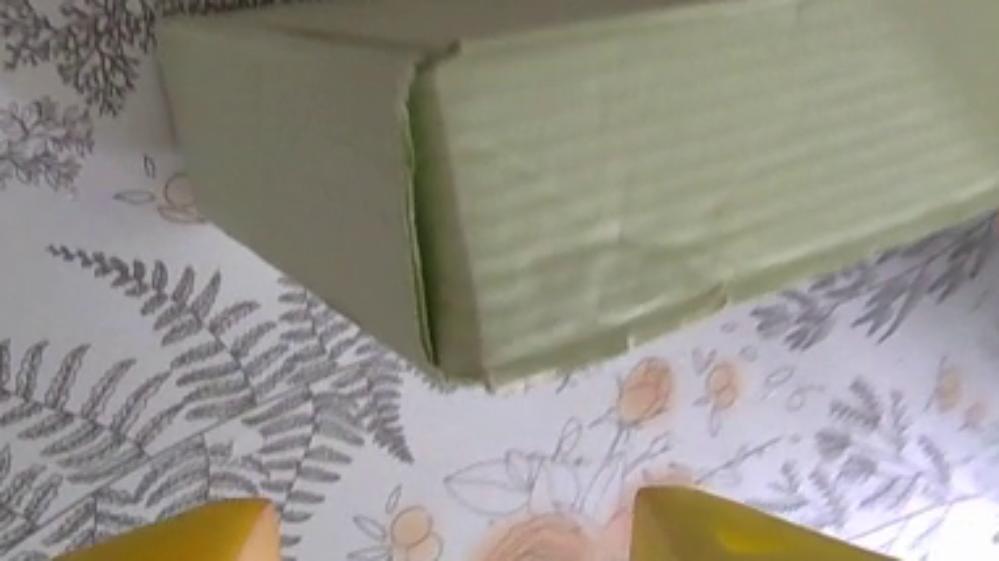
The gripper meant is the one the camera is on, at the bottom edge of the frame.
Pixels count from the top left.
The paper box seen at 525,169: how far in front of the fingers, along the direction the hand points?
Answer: about 4 cm
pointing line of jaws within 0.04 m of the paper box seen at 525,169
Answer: yes
